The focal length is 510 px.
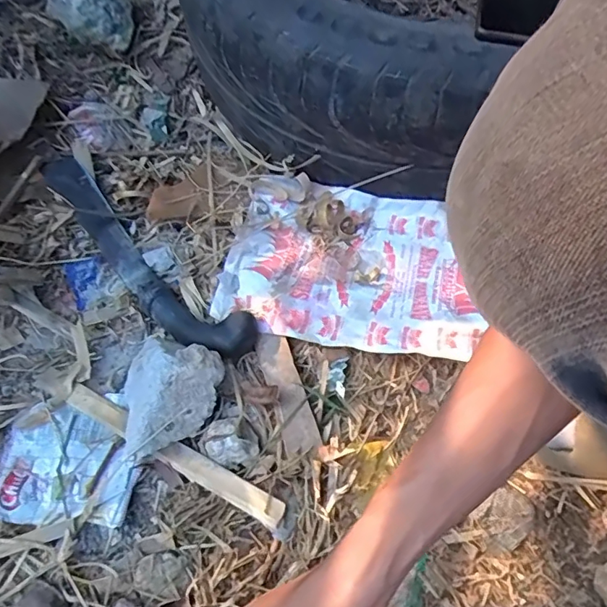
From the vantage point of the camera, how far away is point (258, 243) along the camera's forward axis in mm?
561

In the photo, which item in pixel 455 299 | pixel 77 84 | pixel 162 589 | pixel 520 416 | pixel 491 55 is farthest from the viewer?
pixel 77 84

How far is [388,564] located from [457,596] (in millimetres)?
171

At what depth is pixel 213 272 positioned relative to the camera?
56.0 cm

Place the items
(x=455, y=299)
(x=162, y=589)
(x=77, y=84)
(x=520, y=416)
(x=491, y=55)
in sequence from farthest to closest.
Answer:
(x=77, y=84)
(x=455, y=299)
(x=491, y=55)
(x=162, y=589)
(x=520, y=416)

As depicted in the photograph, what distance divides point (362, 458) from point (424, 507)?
0.559 feet

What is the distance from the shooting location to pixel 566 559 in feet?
1.374

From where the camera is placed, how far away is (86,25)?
68.2 centimetres

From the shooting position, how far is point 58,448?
1.540 ft

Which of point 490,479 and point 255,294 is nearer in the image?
point 490,479

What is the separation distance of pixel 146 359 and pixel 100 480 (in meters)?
0.114

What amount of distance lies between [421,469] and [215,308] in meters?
0.286

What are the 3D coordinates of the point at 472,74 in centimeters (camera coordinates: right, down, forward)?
(15.1, -20.4, 45.7)

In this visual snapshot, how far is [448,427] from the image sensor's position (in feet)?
1.013

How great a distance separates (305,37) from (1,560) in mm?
523

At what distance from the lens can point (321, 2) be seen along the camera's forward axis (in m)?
0.483

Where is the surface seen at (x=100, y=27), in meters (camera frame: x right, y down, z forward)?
(-0.268, -0.366, 0.682)

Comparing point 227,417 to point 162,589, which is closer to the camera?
point 162,589

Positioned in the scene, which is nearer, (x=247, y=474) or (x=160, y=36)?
(x=247, y=474)

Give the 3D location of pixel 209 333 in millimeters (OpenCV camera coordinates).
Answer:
(-90, 29, 490)

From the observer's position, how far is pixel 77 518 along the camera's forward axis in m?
0.434

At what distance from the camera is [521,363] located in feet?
0.997

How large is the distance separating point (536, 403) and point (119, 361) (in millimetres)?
402
